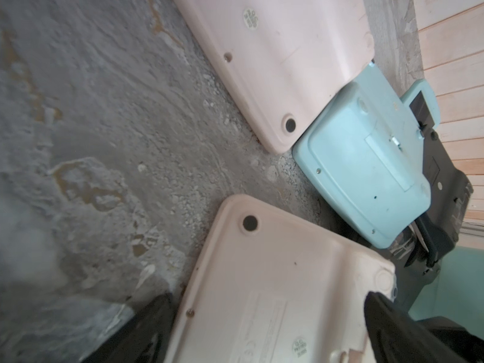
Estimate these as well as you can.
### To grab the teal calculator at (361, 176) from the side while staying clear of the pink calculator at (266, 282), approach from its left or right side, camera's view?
Right.

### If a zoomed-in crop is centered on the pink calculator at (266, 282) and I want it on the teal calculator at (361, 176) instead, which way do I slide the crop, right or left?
Right.

